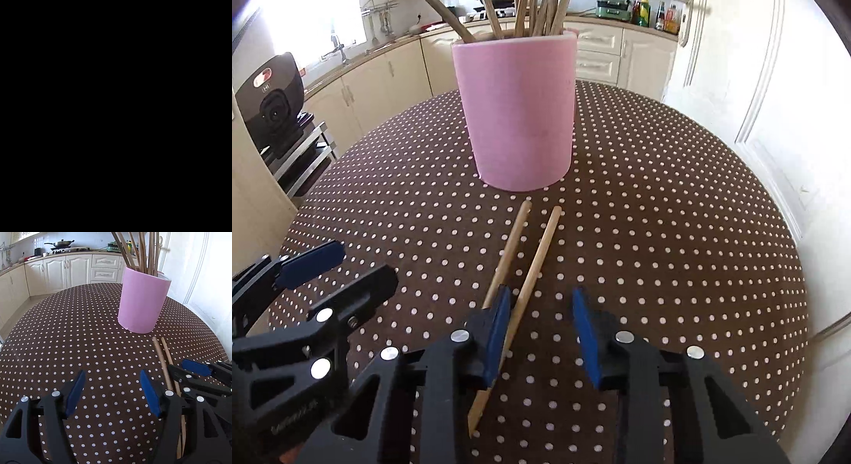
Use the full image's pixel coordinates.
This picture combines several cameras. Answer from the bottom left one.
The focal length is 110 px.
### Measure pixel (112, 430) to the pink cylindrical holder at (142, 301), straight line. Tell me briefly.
The distance of pixel (112, 430) from the pink cylindrical holder at (142, 301) is about 0.158 m.

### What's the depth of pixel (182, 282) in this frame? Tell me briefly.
Pixel (182, 282) is at a depth of 0.408 m.

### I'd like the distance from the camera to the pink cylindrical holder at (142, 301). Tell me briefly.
The camera sees the pink cylindrical holder at (142, 301) at a depth of 0.142 m.

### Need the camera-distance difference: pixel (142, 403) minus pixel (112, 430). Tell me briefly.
Taking pixel (112, 430) as the reference, pixel (142, 403) is farther away by 0.023 m.

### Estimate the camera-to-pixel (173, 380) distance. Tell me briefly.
From the viewpoint of this photo, pixel (173, 380) is 0.133 m away.

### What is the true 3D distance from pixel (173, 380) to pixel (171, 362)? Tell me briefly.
The estimated distance from pixel (171, 362) to pixel (173, 380) is 0.027 m.

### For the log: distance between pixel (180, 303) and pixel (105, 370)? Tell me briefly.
Pixel (180, 303) and pixel (105, 370) sit about 0.348 m from each other.

